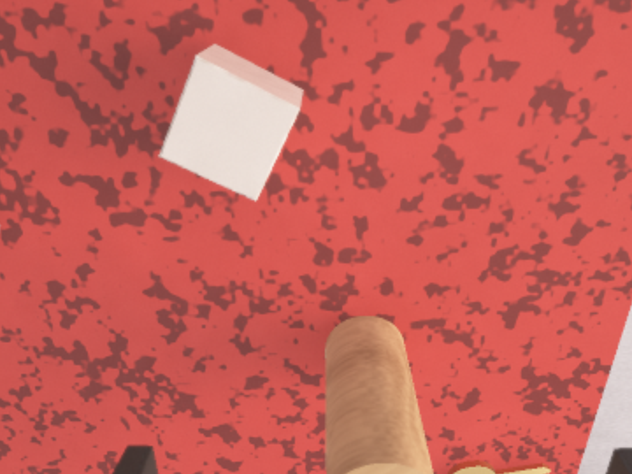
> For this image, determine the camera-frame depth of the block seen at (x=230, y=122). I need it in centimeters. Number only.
15.6
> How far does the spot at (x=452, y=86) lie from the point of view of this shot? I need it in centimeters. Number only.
18.1
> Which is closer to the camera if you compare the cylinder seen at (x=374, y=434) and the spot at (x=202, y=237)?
cylinder seen at (x=374, y=434)
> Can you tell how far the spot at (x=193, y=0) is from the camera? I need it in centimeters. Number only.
17.2
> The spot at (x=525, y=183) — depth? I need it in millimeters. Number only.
194
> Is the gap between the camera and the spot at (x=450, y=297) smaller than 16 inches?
yes
